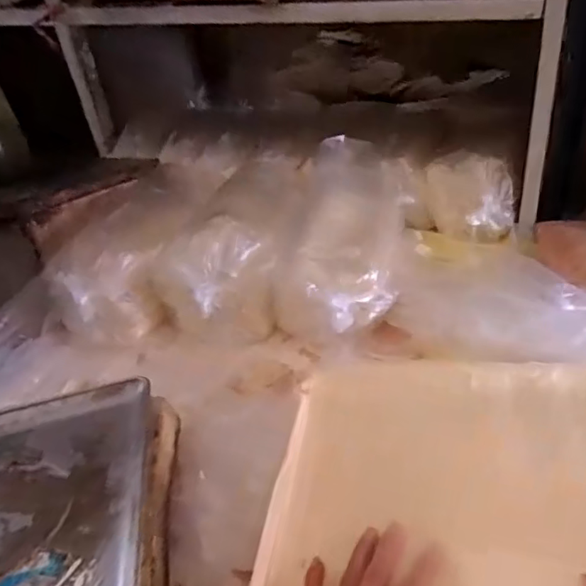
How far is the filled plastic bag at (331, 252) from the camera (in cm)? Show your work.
Endpoints: (369, 142), (304, 340)
Real size ≈ 28.4 cm
Size in the image = √((369 - 304)² + (340 - 142)²) = 208 px
Focal length ≈ 570 px
Depth = focal length × real size / size in the image = 570 × 28.4 / 208 = 77.8 cm
